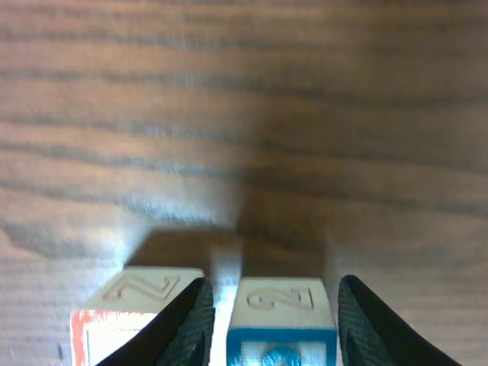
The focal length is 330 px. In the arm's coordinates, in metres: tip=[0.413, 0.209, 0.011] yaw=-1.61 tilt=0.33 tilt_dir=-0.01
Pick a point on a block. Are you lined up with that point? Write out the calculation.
Block: pixel (282, 333)
Spot straight below the gripper: (270, 302)
Offset right in the image ≈ 0.003 m
Offset up in the image ≈ -0.003 m
Image right, in the arm's axes = (cos(yaw), sin(yaw)) = (cos(-1.61), sin(-1.61)) = (-0.039, -0.999)
Image up, in the arm's axes = (-sin(yaw), cos(yaw)) = (0.999, -0.039)
Move = offset right × image right + offset up × image up = 0.003 × (-0.039, -0.999) + (-0.003) × (0.999, -0.039) = (-0.003, -0.003) m
Target = tip + move = (0.413, 0.209) + (-0.003, -0.003) = (0.410, 0.206) m
Length of the move = √((-0.003)² + (-0.003)²) = 0.004 m
Lined up (within 0.02 m)? 0.004 < 0.02, so yes
